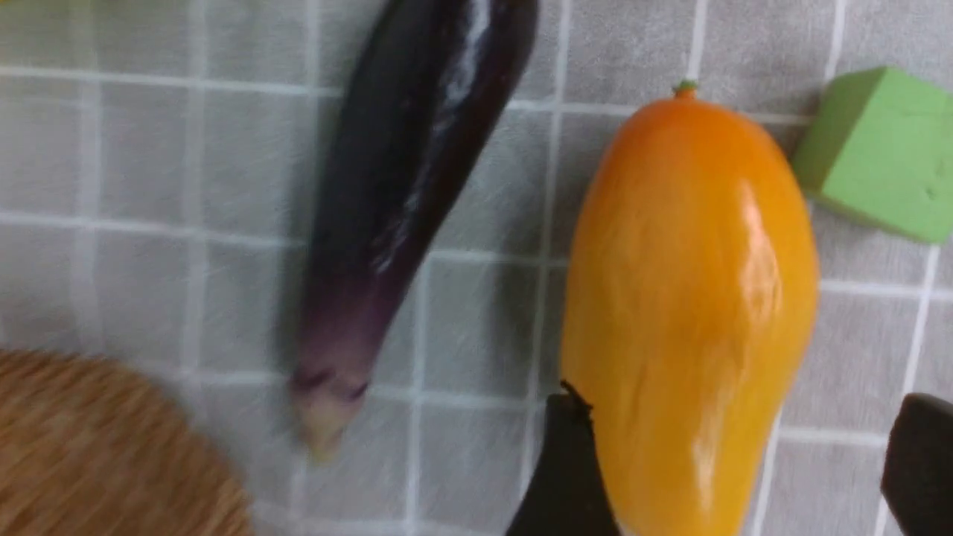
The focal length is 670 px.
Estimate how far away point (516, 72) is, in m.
0.17
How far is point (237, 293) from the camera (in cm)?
21.4
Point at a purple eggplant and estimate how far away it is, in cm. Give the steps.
Pixel: (409, 187)
Endpoints: (321, 173), (437, 230)
Size in the image = √((437 − 321)² + (230 − 173)²) = 129 px
Actual size ≈ 3.6 cm
Distance = focal length × actual size ÷ size in the image = 670 × 3.6 ÷ 129 = 18.7 cm
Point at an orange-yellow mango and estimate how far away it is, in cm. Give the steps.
Pixel: (692, 297)
Endpoints: (566, 302), (814, 323)
Size in the image = √((814 − 566)² + (323 − 302)²) = 249 px
Actual size ≈ 5.6 cm
Distance = focal length × actual size ÷ size in the image = 670 × 5.6 ÷ 249 = 15.1 cm
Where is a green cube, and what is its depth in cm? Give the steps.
Pixel: (879, 150)
Endpoints: (860, 223), (921, 80)
Size in the image = √((921 − 860)² + (223 − 80)²) = 155 px
Actual size ≈ 3.5 cm
Distance = focal length × actual size ÷ size in the image = 670 × 3.5 ÷ 155 = 15.1 cm
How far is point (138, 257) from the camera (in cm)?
21.5
